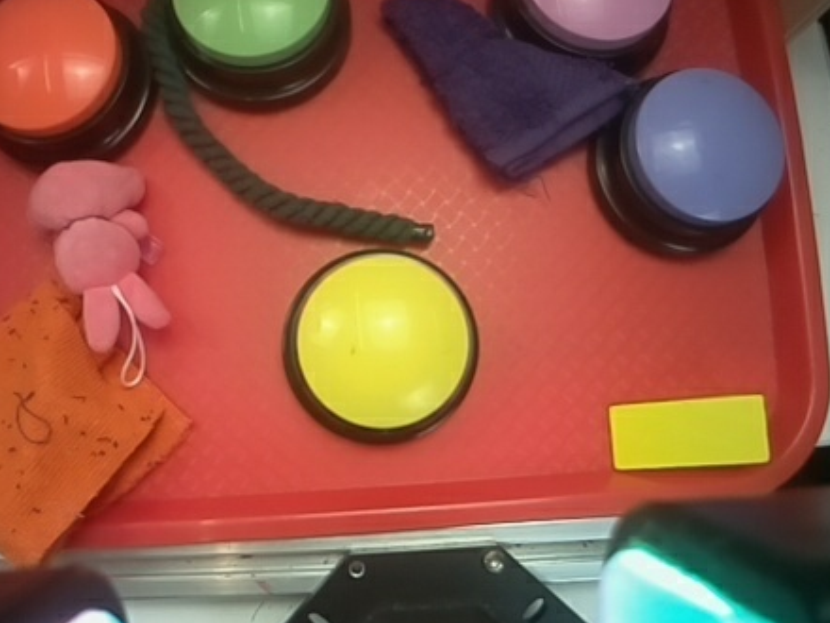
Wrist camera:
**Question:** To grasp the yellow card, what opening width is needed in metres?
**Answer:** 0.031 m

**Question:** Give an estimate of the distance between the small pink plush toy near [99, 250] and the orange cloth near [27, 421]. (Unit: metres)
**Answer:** 0.077 m

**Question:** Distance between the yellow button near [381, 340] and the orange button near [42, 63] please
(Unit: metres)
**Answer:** 0.191 m

